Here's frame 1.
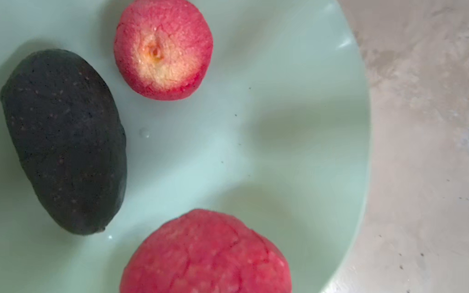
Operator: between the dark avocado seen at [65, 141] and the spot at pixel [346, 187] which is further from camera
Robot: The spot at pixel [346, 187]
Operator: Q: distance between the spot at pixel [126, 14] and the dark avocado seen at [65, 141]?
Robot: About 6.8 cm
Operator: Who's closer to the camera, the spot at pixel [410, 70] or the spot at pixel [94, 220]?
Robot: The spot at pixel [94, 220]
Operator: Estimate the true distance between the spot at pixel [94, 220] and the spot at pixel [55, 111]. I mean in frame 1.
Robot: About 5.4 cm
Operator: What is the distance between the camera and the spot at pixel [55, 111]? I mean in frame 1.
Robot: About 13.9 cm
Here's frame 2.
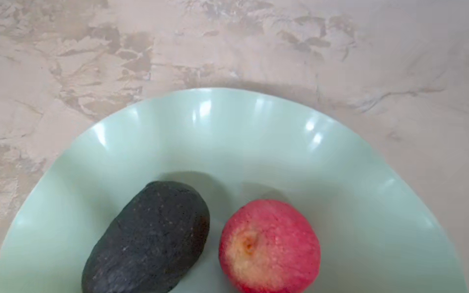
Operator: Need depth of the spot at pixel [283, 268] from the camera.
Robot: About 18.2 cm
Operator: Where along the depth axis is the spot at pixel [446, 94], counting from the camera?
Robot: About 30.3 cm
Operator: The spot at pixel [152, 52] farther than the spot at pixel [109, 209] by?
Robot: About 10.7 cm
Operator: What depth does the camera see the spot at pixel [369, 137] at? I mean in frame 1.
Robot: About 15.8 cm
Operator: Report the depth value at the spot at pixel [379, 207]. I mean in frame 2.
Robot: About 19.1 cm
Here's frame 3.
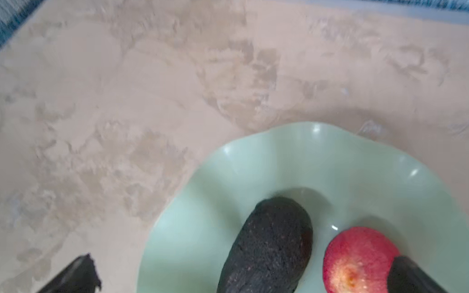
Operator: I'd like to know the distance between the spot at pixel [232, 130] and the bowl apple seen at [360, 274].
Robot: About 17.7 cm
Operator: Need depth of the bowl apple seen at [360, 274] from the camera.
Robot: About 20.7 cm
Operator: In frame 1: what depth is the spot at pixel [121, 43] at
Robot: About 15.5 cm
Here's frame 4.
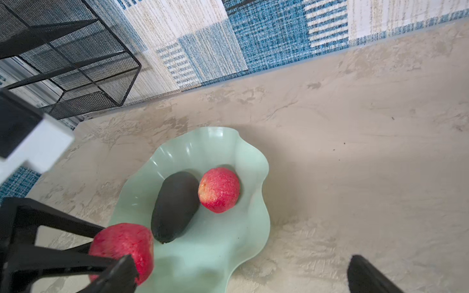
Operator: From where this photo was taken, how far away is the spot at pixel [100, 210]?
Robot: About 42.7 cm
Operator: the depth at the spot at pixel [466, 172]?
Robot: About 21.4 cm
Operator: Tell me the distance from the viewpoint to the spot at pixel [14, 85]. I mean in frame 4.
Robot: About 49.7 cm
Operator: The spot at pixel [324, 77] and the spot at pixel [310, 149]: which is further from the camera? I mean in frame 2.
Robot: The spot at pixel [324, 77]
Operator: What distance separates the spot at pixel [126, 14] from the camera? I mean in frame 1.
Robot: About 15.5 cm
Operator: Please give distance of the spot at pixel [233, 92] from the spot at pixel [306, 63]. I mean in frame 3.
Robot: About 8.9 cm
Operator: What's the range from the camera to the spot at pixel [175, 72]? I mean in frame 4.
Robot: About 55.8 cm
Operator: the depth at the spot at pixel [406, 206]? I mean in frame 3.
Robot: About 21.5 cm
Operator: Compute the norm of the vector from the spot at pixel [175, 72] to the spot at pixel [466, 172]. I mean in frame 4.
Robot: About 55.4 cm
